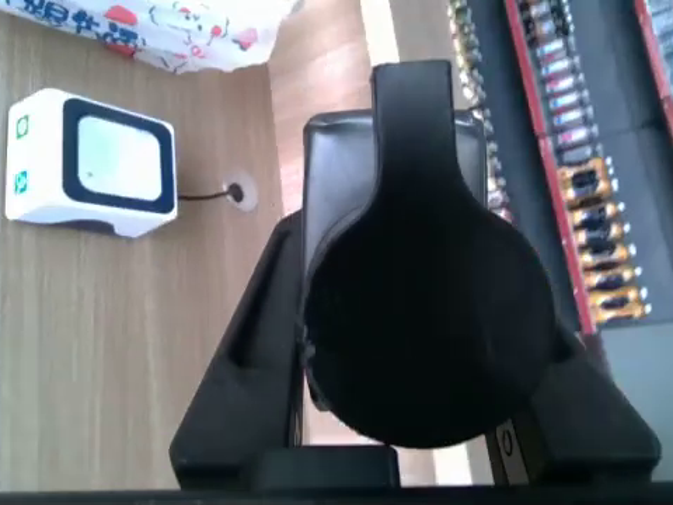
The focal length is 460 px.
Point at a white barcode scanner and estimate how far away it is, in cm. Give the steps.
Position in the image: (100, 160)
Endpoints: (84, 221), (102, 103)
Span in the image = √((102 - 84)² + (221 - 103)²) = 119 px
True span ≈ 9.6 cm
Distance from the camera = focal length × true span / span in the image = 460 × 9.6 / 119 = 37.1 cm
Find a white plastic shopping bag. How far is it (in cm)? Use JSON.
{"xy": [170, 28], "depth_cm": 42.1}
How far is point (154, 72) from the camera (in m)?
0.50
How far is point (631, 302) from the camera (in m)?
1.45
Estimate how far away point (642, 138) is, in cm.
145.8
